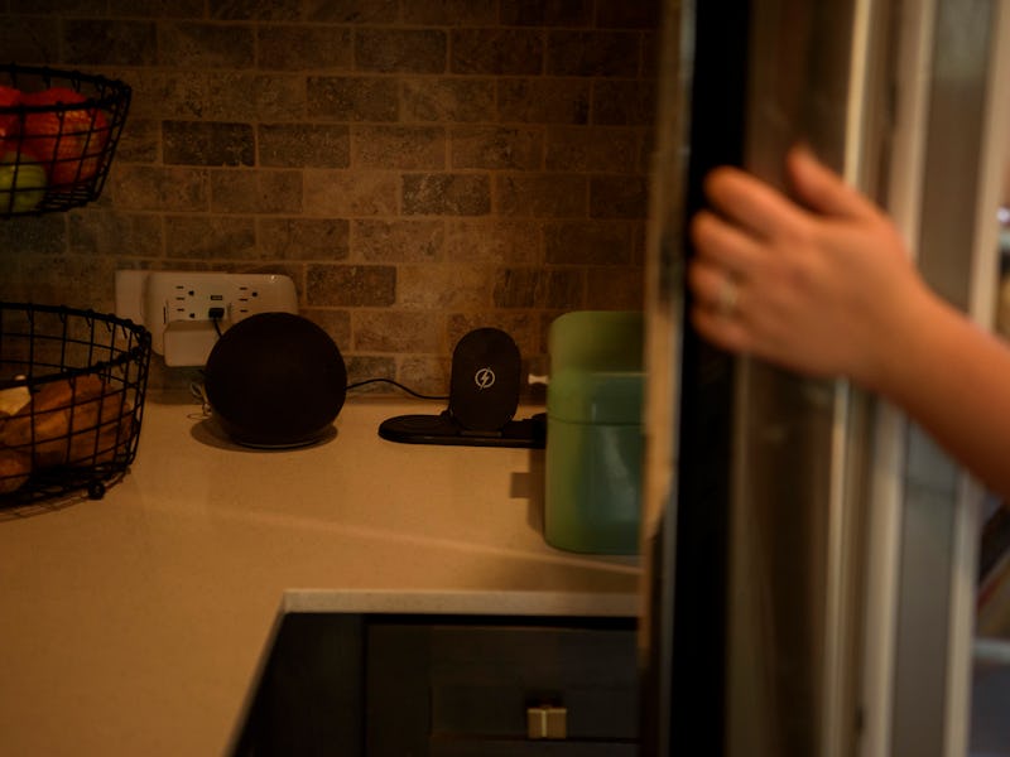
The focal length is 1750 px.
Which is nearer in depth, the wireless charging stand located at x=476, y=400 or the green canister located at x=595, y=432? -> the green canister
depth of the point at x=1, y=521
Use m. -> about 1.542 m
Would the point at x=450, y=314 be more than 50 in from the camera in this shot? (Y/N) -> Y
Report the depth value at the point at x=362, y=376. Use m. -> about 1.960 m
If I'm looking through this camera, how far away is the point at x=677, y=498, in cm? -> about 108.1 cm
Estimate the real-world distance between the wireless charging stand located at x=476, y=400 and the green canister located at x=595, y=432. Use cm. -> about 32.5 cm
